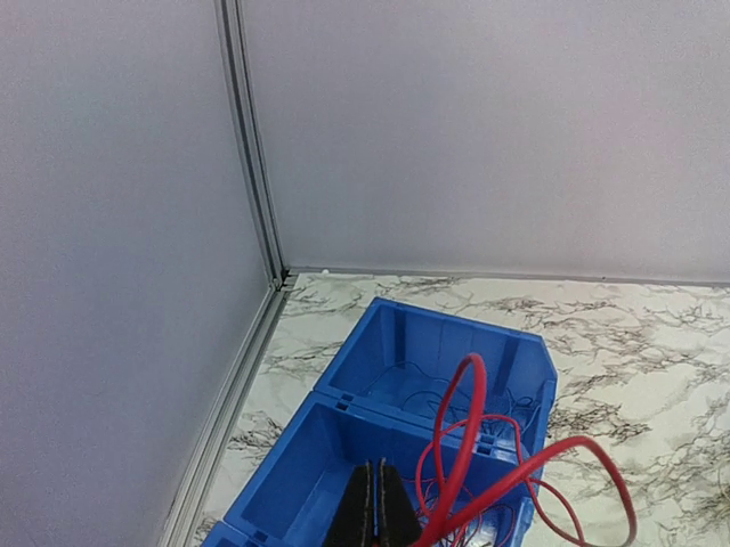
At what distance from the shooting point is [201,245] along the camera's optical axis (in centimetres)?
49.7

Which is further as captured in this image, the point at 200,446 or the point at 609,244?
the point at 609,244

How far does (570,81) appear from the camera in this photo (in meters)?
0.466

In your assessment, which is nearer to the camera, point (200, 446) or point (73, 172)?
point (73, 172)

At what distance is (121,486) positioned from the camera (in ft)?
1.035

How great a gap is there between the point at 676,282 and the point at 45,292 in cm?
97.6

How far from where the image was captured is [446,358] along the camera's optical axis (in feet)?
1.519

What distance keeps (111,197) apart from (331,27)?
1.238 ft

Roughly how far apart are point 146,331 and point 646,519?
23.92 inches

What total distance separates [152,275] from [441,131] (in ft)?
1.471

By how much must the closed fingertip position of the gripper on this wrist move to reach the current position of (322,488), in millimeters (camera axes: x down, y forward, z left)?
(174, 286, 56)

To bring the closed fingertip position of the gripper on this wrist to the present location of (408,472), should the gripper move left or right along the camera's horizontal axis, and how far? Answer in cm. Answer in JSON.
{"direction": "right", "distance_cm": 3.7}

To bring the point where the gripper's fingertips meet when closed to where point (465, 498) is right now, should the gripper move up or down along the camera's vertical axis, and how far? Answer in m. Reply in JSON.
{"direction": "down", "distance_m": 0.174}

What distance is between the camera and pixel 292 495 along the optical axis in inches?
13.33

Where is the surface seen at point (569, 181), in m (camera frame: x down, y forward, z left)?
(-0.164, 0.563, -0.325)

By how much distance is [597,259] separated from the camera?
64.0cm

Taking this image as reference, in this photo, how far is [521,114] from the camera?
513 mm

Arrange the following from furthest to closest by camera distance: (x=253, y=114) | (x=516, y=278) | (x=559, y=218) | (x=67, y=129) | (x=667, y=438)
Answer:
(x=516, y=278), (x=559, y=218), (x=253, y=114), (x=667, y=438), (x=67, y=129)

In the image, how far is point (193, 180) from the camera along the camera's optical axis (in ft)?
1.526

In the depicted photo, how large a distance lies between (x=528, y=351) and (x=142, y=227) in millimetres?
453

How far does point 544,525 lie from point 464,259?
468 mm

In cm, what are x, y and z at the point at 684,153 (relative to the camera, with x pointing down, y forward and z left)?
(-22.1, 48.7, -53.9)

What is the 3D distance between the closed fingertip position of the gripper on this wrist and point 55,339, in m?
0.321

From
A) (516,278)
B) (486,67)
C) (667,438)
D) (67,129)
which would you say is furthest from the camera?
(516,278)

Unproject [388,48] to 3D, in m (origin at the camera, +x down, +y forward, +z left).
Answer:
(-0.332, 0.481, -0.023)

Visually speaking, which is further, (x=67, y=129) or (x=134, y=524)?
(x=134, y=524)

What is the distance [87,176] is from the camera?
0.285 meters
